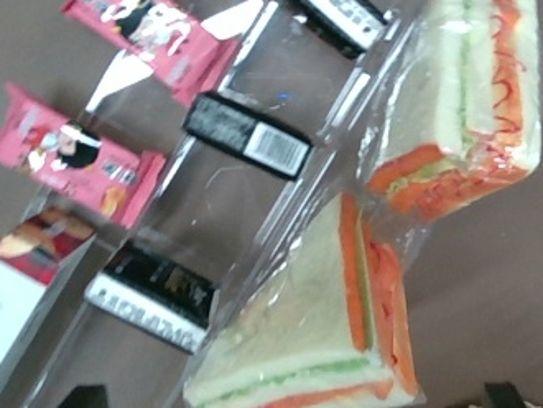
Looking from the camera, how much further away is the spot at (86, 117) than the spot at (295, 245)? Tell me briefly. About 160 millimetres.
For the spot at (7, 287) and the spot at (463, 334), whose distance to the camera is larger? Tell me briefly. That would be the spot at (463, 334).
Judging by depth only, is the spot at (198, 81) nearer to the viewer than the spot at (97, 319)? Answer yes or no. Yes.
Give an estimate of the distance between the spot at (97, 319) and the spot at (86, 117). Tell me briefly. The distance is about 165 millimetres.
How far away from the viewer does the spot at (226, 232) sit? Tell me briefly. About 526 millimetres.
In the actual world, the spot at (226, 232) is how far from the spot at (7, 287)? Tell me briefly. I'd say 168 millimetres.
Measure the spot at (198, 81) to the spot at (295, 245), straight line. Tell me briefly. About 159 millimetres apart.
